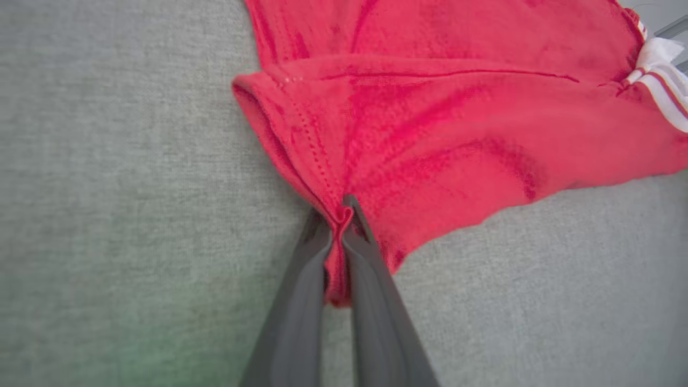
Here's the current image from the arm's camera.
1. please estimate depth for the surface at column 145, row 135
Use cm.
Roughly 8.5 centimeters from the viewpoint.
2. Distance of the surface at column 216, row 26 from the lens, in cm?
The depth is 10.1 centimeters.
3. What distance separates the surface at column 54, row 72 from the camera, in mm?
About 80 millimeters from the camera.
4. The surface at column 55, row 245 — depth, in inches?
Around 2.8 inches.
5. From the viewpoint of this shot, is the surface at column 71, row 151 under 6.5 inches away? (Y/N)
Y
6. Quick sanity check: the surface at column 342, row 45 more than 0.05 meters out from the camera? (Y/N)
Y
